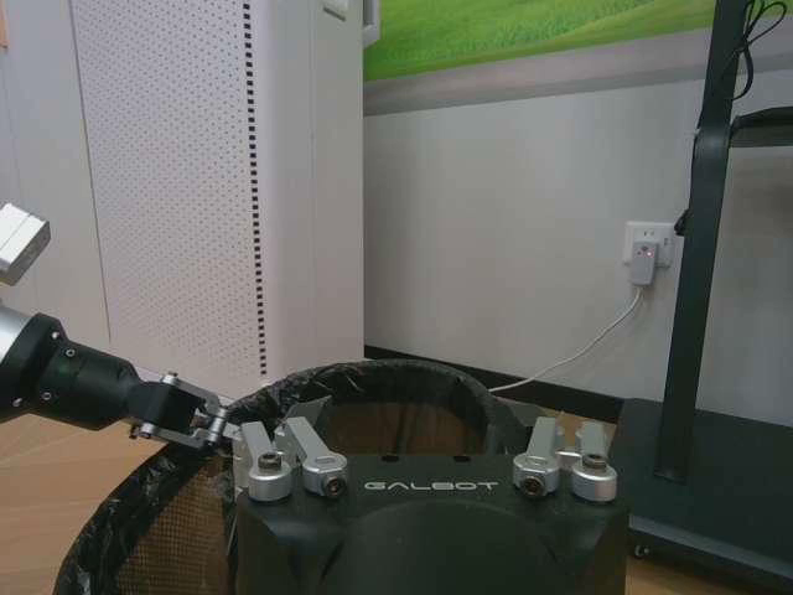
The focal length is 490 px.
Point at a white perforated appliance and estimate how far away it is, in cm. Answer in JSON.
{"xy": [221, 104], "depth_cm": 79.3}
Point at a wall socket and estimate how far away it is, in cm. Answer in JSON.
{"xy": [637, 229], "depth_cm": 94.3}
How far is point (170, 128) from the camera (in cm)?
87.7
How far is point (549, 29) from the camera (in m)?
0.972
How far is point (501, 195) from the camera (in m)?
1.089
